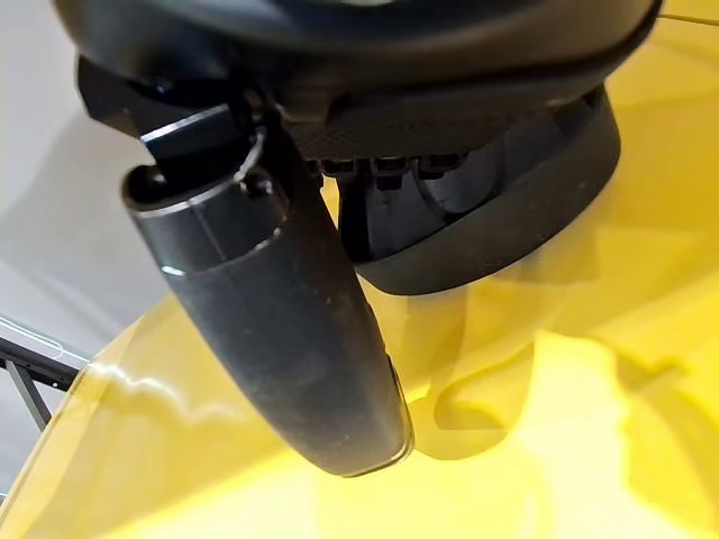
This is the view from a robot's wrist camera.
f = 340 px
Comparing the spot at pixel (292, 35) and the spot at pixel (679, 493), the smaller distance from the camera belongs to the spot at pixel (292, 35).
Depth comparison of the spot at pixel (301, 166) and the spot at pixel (518, 241): the farther is the spot at pixel (518, 241).
The real-world distance between the spot at pixel (661, 299) and the spot at pixel (447, 138) is approximately 12.5 centimeters.
The picture puts the spot at pixel (447, 138) at a depth of 6.2 centimeters.
